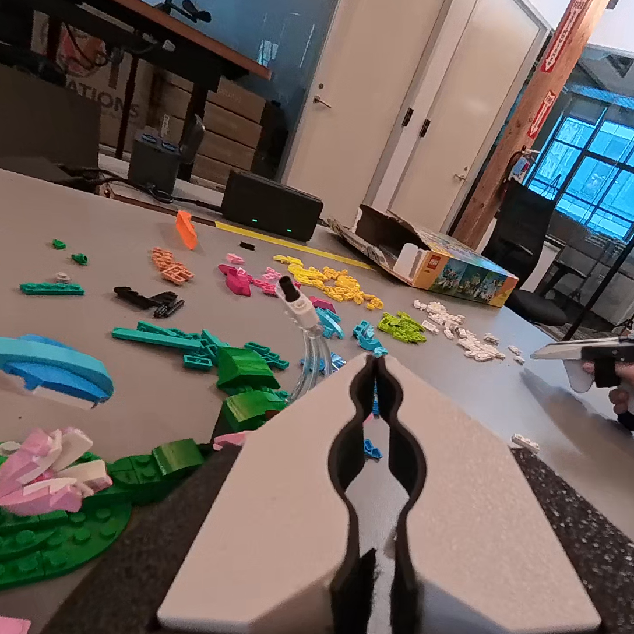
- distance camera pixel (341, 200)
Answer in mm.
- 4871mm
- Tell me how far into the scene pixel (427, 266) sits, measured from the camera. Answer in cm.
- 71.1cm
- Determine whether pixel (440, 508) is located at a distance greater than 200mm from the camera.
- no
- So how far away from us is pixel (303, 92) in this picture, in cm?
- 425.9cm
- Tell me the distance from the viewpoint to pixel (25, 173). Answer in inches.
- 20.1in
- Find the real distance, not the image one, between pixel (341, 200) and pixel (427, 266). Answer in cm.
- 427.8cm
